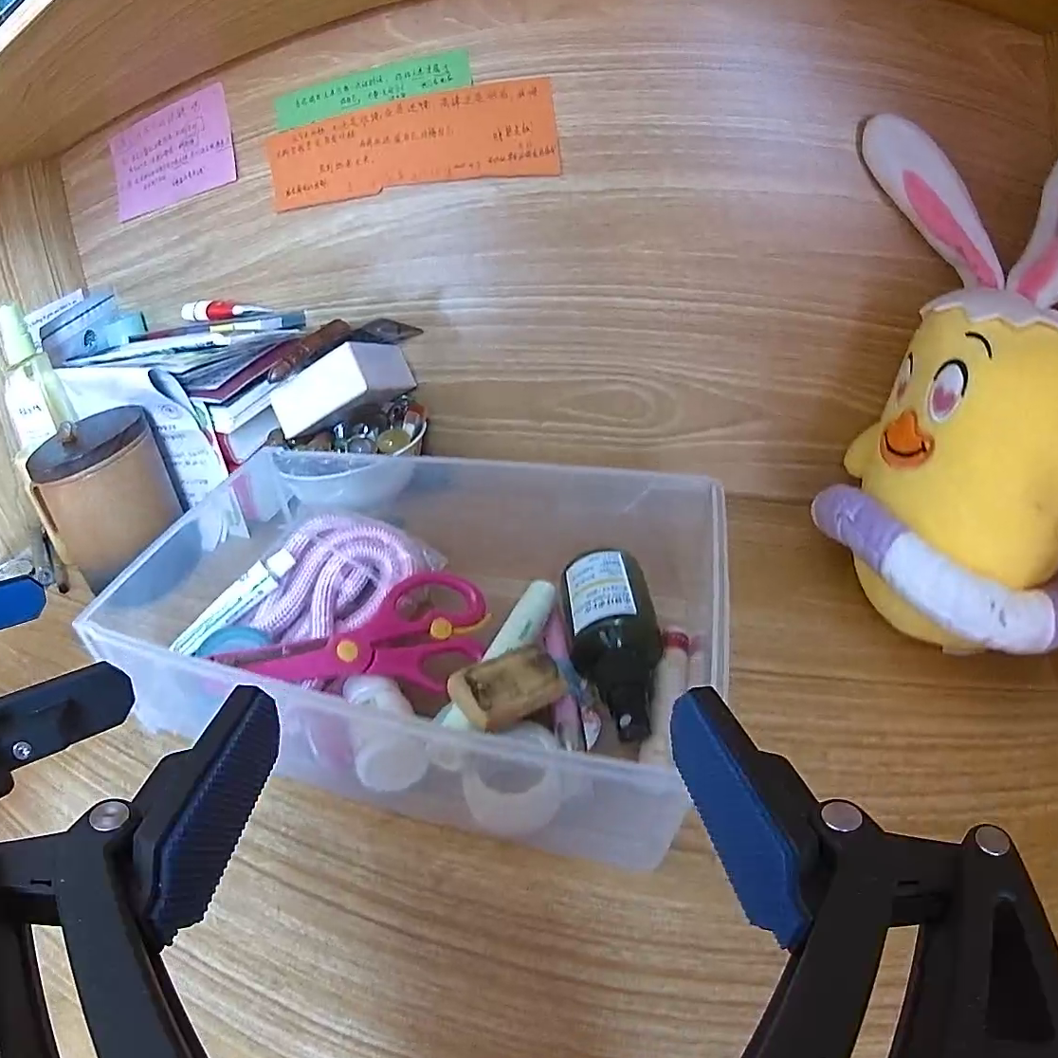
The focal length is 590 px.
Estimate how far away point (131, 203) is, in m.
0.39
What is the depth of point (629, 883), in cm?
18.1
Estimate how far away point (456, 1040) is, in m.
0.14
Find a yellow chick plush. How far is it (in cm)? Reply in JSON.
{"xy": [975, 520], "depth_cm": 17.2}
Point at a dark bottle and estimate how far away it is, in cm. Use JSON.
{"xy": [611, 615], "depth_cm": 23.6}
